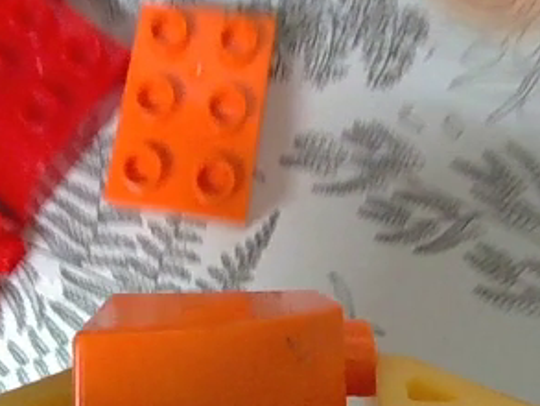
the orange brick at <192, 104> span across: 31 millimetres
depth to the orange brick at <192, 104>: 161 millimetres
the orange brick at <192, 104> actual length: 47 millimetres
